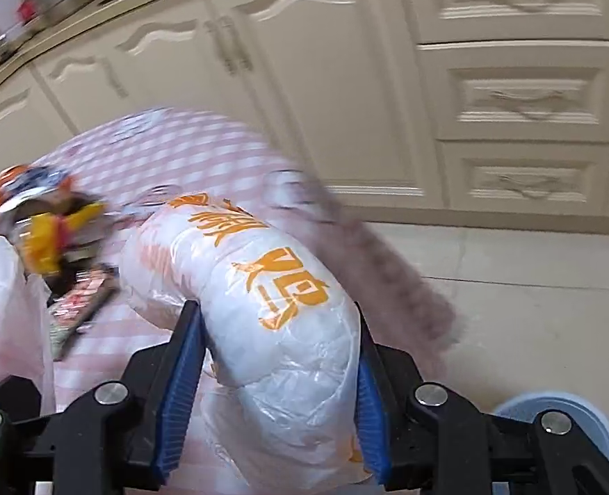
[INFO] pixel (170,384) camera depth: 8.5 cm.
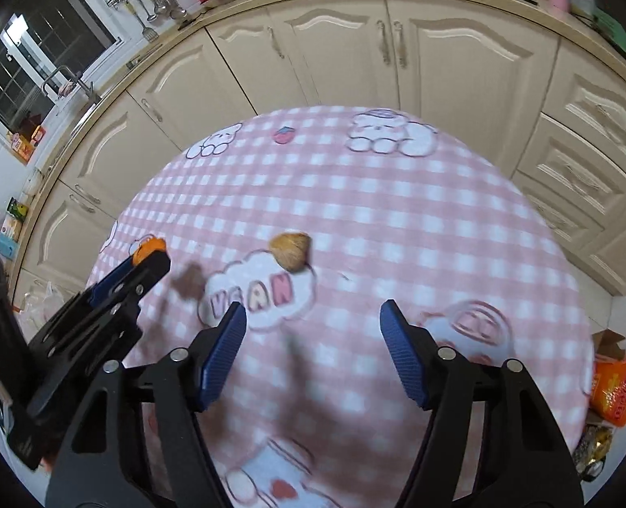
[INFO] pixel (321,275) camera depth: 16.4 cm.
